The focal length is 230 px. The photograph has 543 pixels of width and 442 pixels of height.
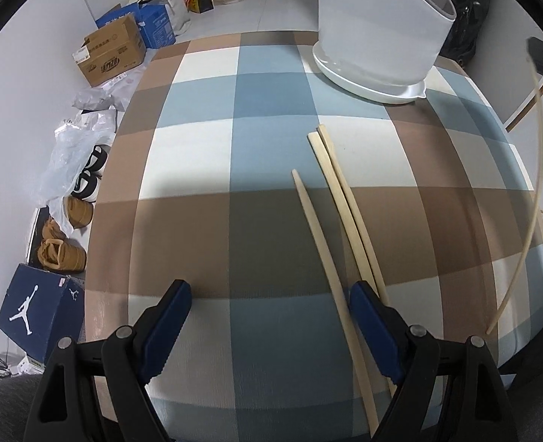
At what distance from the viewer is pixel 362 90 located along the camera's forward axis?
15.7cm

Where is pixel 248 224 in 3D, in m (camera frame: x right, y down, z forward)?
(-0.013, 0.002, 0.131)

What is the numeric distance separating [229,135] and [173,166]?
44mm

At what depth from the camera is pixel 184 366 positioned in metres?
0.103

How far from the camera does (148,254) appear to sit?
125 mm

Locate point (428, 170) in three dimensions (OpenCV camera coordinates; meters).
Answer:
(0.118, -0.039, 0.143)

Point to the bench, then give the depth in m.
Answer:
(195,231), 0.130 m

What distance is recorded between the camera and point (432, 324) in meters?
0.106

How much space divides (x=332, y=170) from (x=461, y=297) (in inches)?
4.91

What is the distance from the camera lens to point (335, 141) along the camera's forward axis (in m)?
0.151

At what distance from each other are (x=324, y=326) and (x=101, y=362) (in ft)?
0.342

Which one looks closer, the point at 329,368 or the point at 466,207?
the point at 329,368

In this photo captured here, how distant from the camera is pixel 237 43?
205 millimetres

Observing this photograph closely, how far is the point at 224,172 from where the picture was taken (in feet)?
0.470

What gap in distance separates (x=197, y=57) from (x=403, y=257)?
265mm

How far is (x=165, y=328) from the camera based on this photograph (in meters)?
0.079

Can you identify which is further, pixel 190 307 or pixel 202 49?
pixel 202 49

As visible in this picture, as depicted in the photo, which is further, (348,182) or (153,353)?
(348,182)
